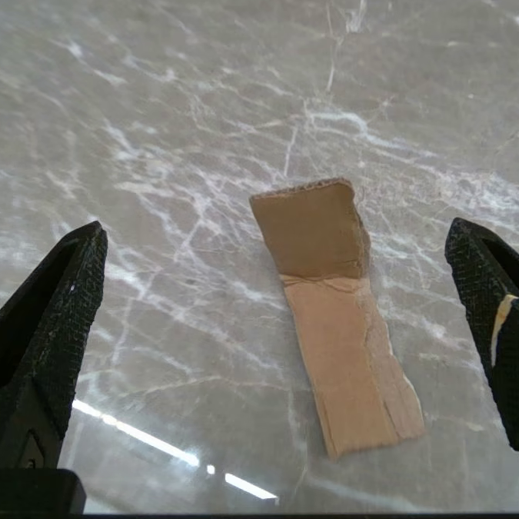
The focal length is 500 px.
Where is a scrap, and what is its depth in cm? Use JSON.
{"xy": [337, 317], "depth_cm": 23.4}
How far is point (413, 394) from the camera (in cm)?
21.5
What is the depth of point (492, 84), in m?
0.28
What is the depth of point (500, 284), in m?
0.09
